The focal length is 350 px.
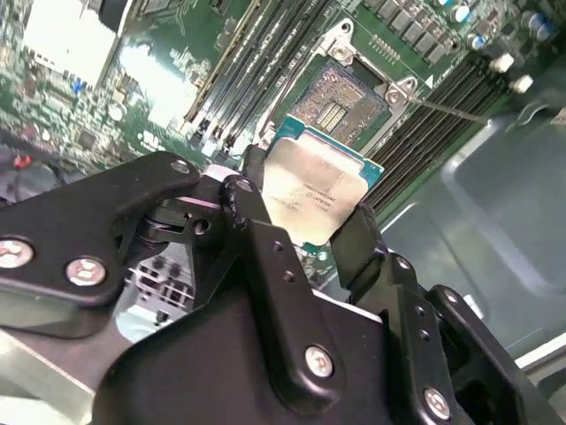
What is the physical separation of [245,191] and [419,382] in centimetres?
6.9

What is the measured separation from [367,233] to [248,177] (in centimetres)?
5.0

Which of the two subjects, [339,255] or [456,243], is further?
[456,243]

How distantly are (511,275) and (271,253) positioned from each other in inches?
6.10

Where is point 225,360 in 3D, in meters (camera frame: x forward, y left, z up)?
(0.061, 0.010, -0.026)

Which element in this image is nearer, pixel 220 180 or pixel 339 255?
pixel 220 180

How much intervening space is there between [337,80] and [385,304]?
0.167 m

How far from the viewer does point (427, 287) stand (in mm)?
219

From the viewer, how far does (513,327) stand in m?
0.162

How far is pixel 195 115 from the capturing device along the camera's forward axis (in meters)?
0.238

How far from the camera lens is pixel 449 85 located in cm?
22.9

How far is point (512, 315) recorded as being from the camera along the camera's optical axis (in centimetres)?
16.5

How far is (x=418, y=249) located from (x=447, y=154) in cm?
7.4

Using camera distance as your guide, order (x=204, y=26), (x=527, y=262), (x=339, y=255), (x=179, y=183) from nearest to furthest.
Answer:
1. (x=179, y=183)
2. (x=339, y=255)
3. (x=527, y=262)
4. (x=204, y=26)

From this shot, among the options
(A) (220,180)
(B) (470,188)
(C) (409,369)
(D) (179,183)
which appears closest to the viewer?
(C) (409,369)

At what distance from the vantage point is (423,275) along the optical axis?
0.746ft

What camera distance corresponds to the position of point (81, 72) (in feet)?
0.714

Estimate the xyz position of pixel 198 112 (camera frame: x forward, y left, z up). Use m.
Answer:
(0.237, 0.056, 0.067)

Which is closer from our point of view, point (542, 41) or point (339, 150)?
point (339, 150)

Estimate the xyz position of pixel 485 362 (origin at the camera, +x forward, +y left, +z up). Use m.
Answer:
(0.092, -0.054, -0.040)

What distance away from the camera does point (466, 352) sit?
9.8 centimetres

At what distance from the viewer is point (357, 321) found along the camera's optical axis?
8.7cm

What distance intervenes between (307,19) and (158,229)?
0.170m
